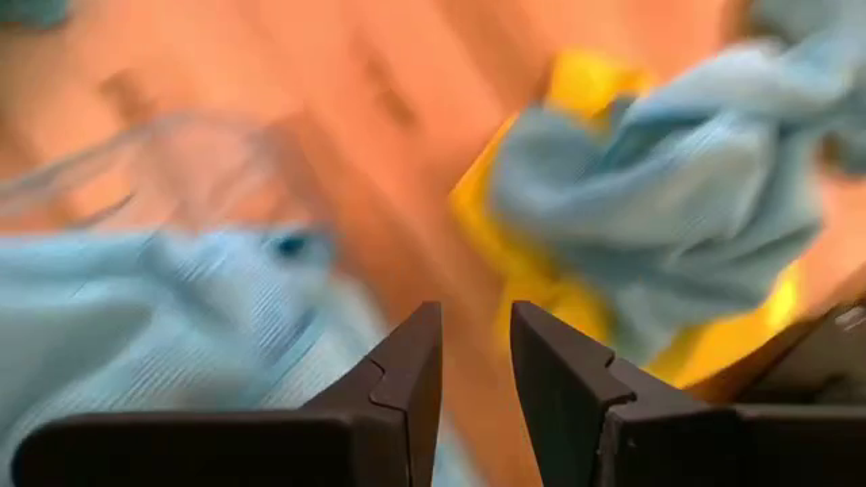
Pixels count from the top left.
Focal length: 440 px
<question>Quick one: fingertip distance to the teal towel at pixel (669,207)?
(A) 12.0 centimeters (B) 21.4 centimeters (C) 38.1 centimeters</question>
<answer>(A)</answer>
